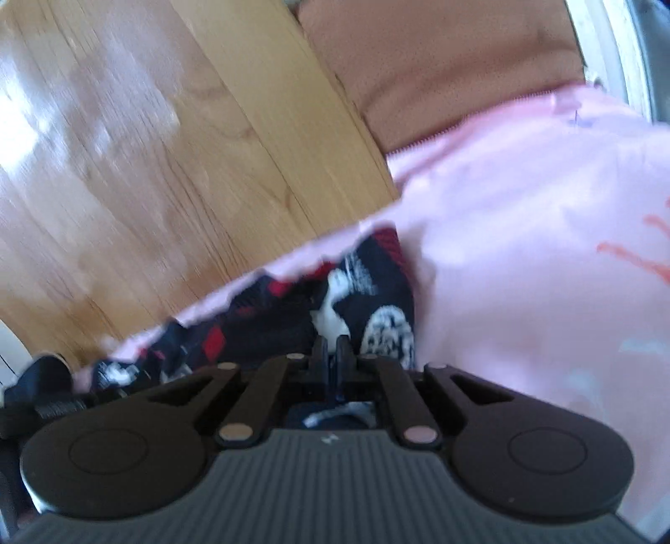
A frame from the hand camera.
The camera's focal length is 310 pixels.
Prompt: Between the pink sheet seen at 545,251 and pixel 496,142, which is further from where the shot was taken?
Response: I'd go with pixel 496,142.

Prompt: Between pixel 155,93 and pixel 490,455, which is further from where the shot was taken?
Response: I'd go with pixel 155,93.

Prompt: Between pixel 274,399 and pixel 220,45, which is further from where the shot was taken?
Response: I'd go with pixel 220,45.

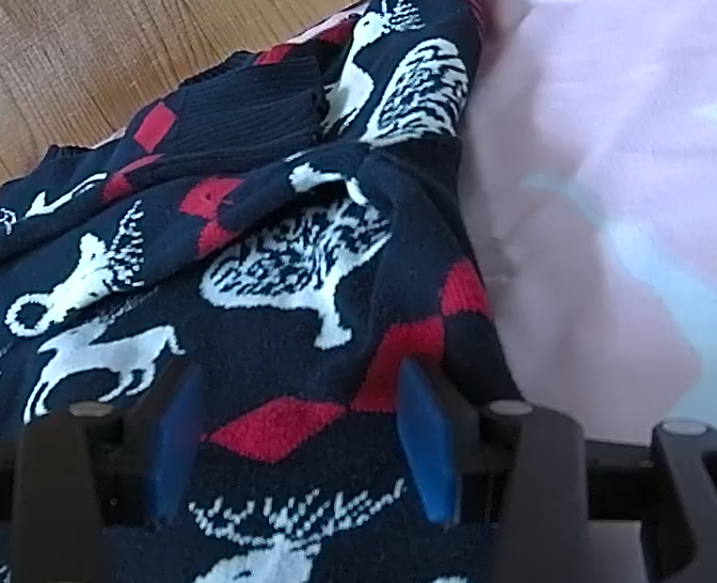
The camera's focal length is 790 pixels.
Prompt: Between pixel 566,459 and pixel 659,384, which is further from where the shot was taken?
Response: I'd go with pixel 659,384.

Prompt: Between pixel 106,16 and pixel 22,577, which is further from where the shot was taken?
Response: I'd go with pixel 106,16.

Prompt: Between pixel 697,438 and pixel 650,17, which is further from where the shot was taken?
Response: I'd go with pixel 650,17.

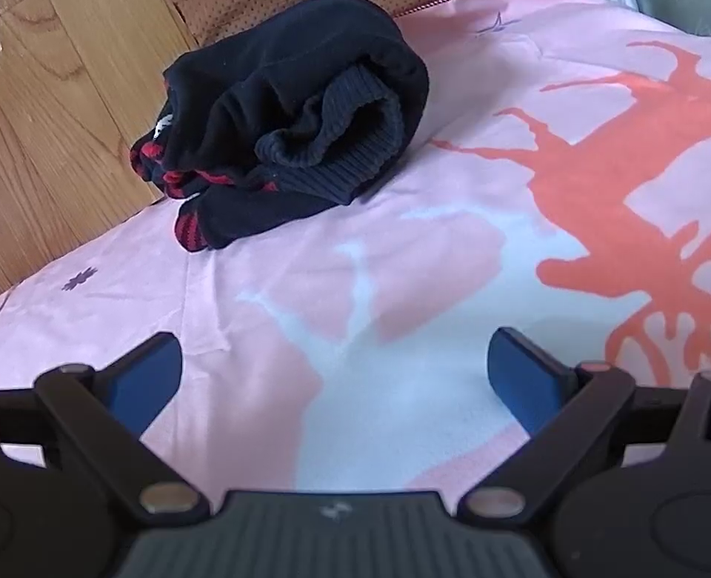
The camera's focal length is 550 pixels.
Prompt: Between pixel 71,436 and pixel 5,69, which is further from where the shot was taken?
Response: I'd go with pixel 5,69.

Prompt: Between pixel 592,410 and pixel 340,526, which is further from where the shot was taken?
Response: I'd go with pixel 592,410.

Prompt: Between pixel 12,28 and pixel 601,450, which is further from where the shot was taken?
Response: I'd go with pixel 12,28.

